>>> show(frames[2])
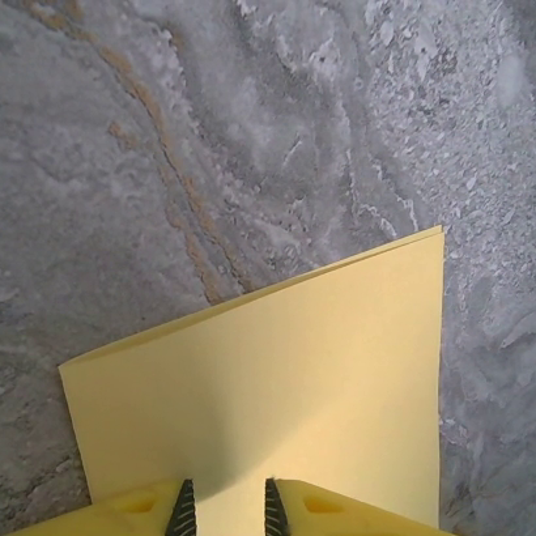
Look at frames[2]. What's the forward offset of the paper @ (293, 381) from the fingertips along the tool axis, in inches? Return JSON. {"estimate_in": 0.8}
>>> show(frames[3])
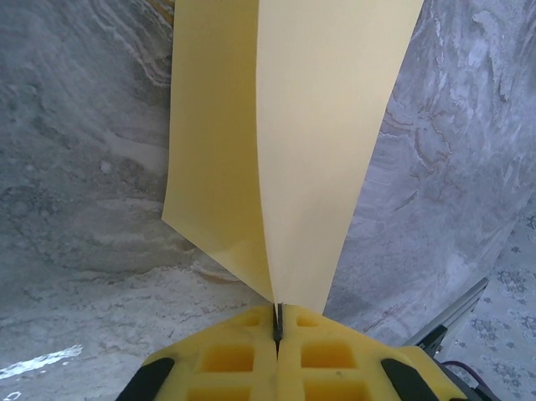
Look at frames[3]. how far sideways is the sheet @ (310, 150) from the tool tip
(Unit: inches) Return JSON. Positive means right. {"right_in": 0.4}
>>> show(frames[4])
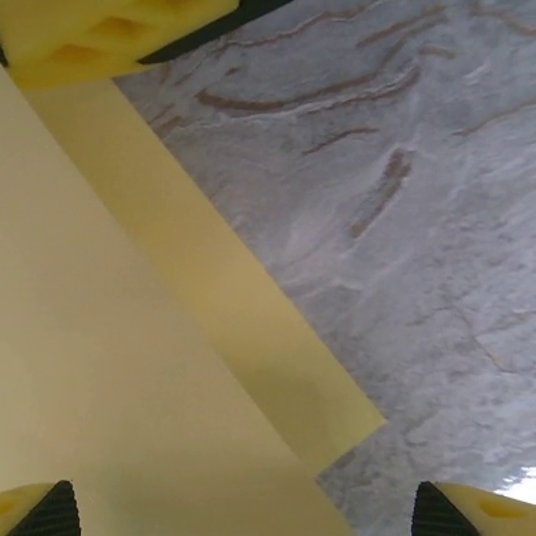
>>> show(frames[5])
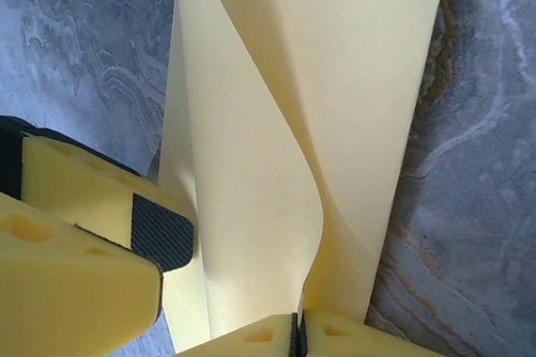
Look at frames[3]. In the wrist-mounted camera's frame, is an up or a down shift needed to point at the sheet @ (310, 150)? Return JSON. {"estimate": "up"}
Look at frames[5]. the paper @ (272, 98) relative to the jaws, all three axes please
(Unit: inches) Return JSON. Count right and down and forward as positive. {"right_in": -0.2, "down_in": -1.8, "forward_in": 1.0}
